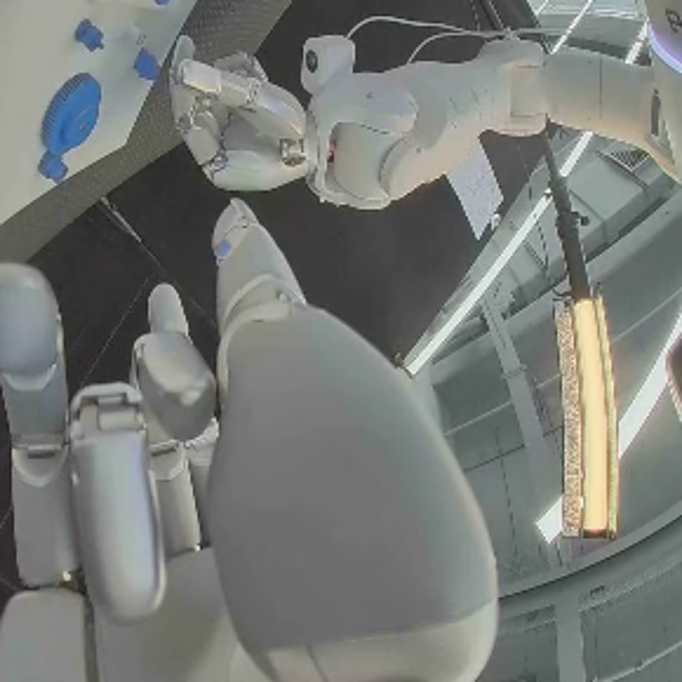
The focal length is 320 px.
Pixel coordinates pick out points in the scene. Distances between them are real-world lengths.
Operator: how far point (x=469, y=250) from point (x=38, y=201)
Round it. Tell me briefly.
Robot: Going straight from point (x=469, y=250) to point (x=38, y=201) covers 1.4 m.
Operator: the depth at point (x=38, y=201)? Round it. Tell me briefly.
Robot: Looking through the camera, point (x=38, y=201) is about 0.2 m away.
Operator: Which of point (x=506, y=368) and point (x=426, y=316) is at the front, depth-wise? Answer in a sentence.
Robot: Out of point (x=506, y=368) and point (x=426, y=316), closest to the camera is point (x=426, y=316).
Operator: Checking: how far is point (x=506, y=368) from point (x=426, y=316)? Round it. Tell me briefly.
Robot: The 3D distance between point (x=506, y=368) and point (x=426, y=316) comes to 1.7 m.
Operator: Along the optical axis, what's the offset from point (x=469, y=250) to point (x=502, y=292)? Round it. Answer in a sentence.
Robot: The camera's distance to point (x=502, y=292) is greater than its distance to point (x=469, y=250) by 2.2 m.
